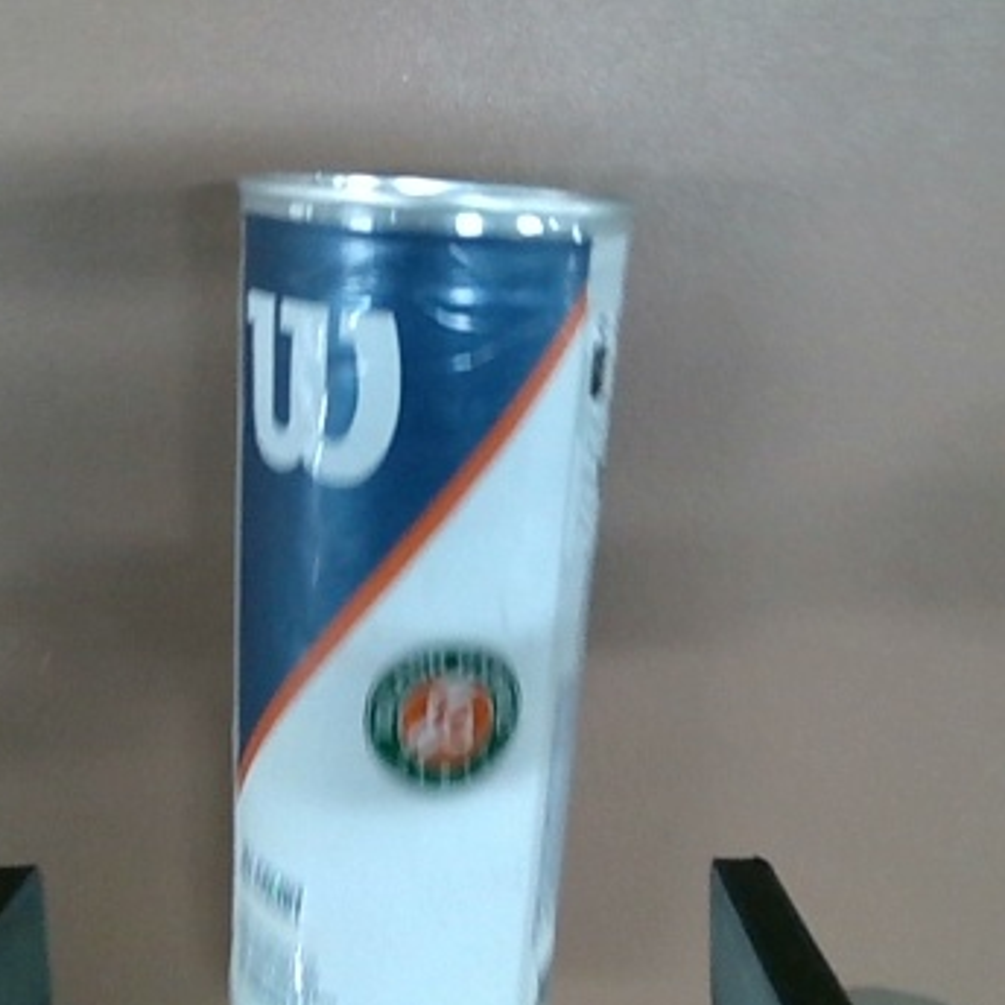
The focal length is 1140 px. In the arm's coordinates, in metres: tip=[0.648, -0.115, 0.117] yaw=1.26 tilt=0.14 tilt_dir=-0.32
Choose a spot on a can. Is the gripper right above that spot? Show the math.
Can: pixel (404, 699)
Where the gripper would land: (394, 717)
Error right in the image ≈ 0.002 m
Error up in the image ≈ 0.004 m
Image right, in the arm's axes = (cos(yaw), sin(yaw)) = (cos(1.26), sin(1.26)) = (0.306, 0.952)
Image up, in the arm's axes = (-sin(yaw), cos(yaw)) = (-0.952, 0.306)
Move = error right × image right + error up × image up = 0.002 × (0.306, 0.952) + 0.004 × (-0.952, 0.306) = (-0.003, 0.003) m
Target = tip + move = (0.648, -0.115) + (-0.003, 0.003) = (0.645, -0.112) m
Distance to move = √((-0.003)² + 0.003²) = 0.004 m
Lined up (within 0.02 m)? 0.004 < 0.02, so yes
